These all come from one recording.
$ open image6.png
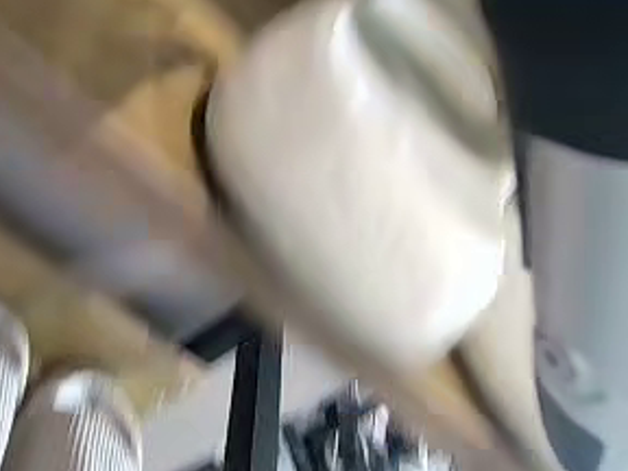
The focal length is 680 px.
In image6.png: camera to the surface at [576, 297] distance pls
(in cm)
11.2 centimeters
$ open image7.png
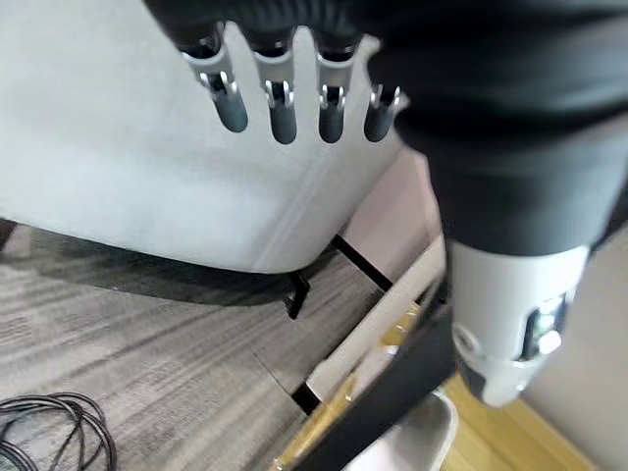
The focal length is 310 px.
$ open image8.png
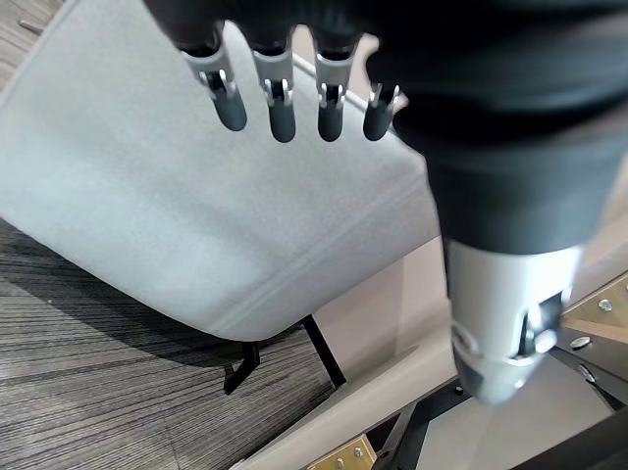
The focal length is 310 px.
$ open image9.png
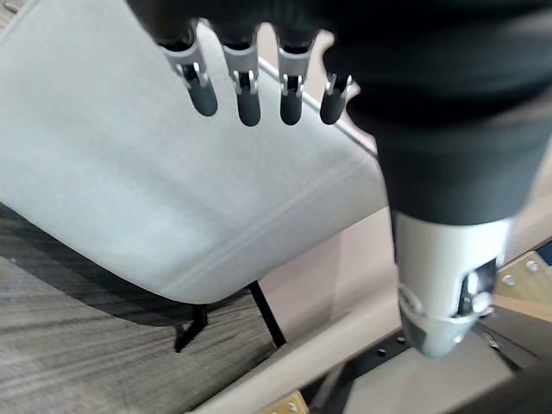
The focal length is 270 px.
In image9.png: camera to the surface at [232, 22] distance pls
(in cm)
7.6 centimeters
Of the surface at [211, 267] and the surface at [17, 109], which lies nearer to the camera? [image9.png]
the surface at [17, 109]
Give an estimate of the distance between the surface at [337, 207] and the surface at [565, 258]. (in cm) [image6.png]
9.1 centimeters
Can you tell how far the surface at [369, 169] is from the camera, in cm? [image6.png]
19.0 centimeters
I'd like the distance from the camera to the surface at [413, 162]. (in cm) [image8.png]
42.8 centimeters
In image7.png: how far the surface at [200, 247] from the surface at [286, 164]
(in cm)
20.5 centimeters
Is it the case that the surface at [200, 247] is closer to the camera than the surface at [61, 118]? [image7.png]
nope
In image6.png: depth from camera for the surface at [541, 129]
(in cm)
8.9 centimeters
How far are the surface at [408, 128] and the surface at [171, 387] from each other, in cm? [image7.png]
57.0 centimeters
